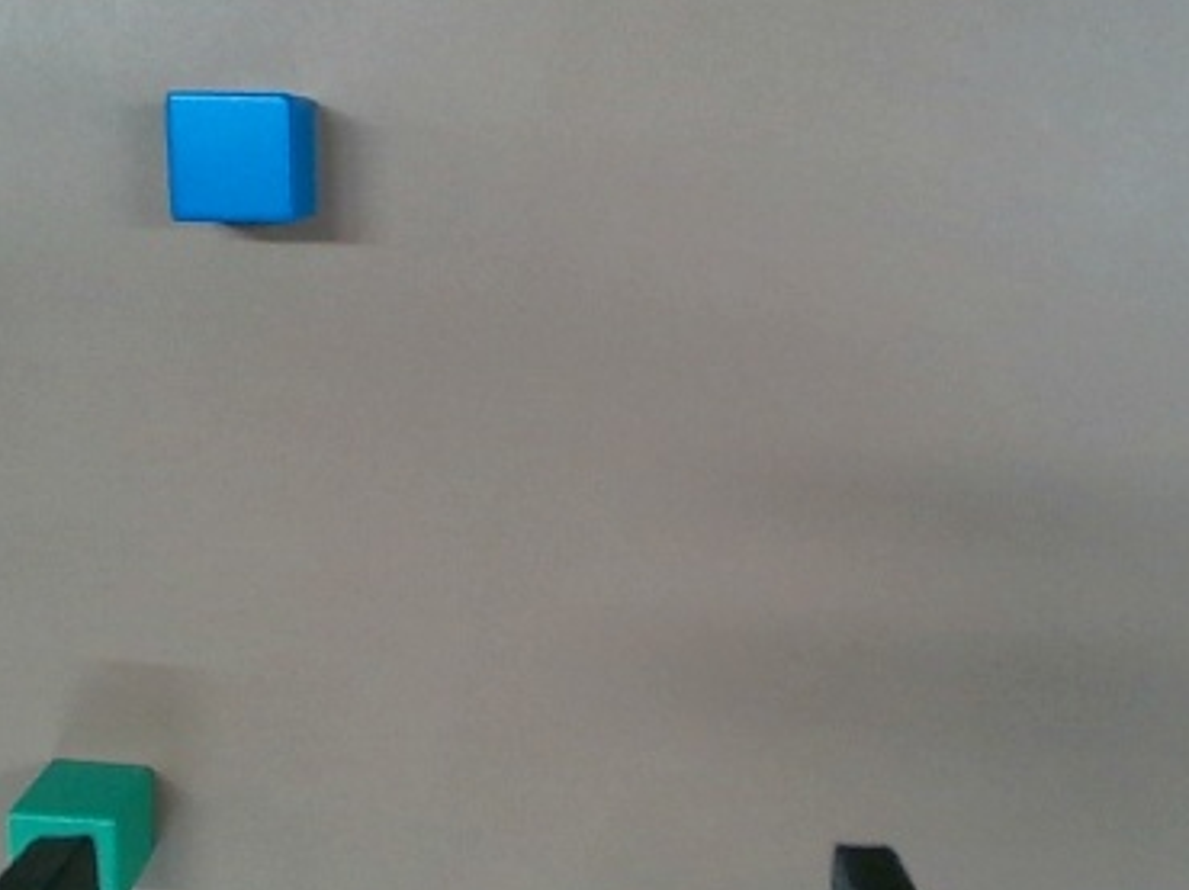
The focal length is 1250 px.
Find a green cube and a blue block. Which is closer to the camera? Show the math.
Green cube: pixel (98, 801), depth ≈ 56.3 cm
Blue block: pixel (242, 146), depth ≈ 48.1 cm
Depths: 48.1 < 56.3
Closer: blue block
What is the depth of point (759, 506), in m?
0.565
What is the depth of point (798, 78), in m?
0.523
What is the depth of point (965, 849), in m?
0.605
